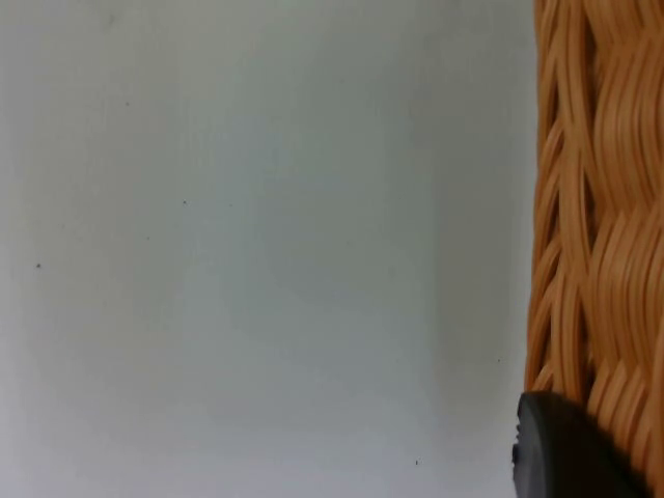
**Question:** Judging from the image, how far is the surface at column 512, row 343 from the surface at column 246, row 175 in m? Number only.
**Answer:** 0.156

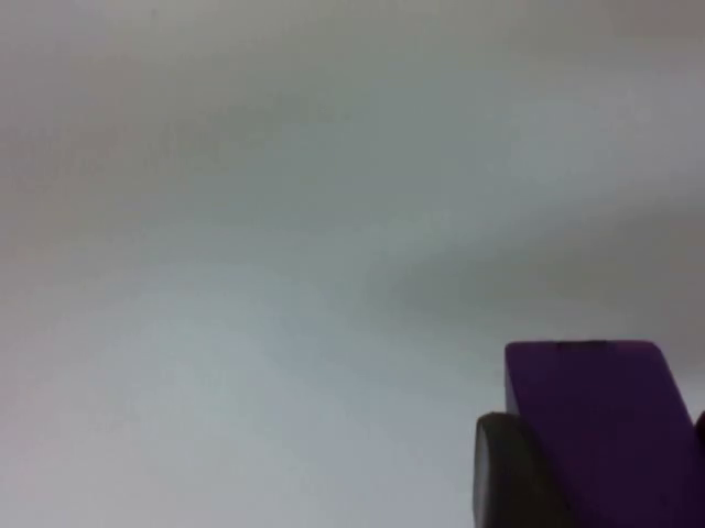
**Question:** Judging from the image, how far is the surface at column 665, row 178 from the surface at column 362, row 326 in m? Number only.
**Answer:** 0.111

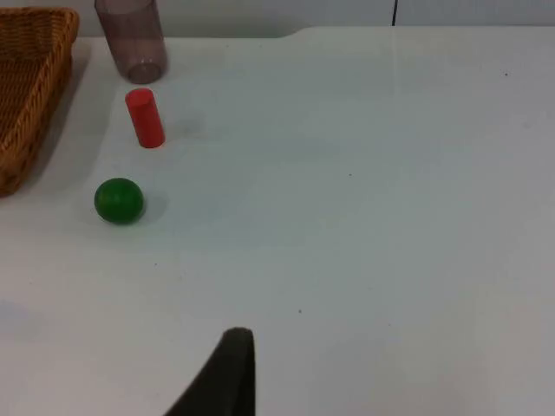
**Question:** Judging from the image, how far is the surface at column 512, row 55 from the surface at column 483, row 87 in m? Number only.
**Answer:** 0.083

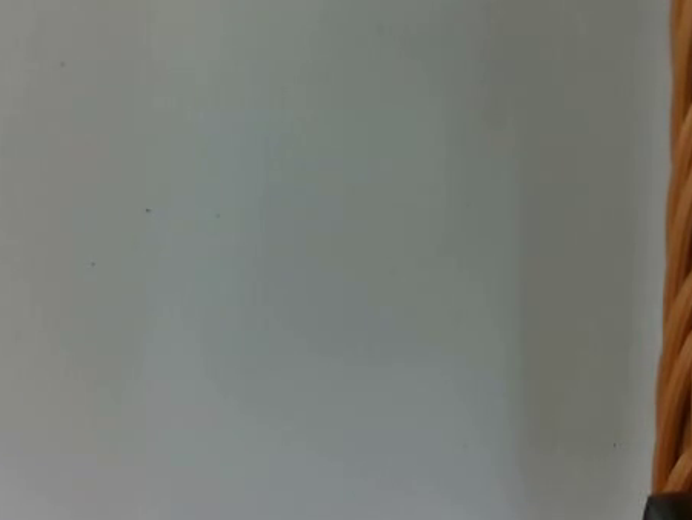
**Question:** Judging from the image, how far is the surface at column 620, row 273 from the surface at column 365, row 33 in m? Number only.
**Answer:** 0.116

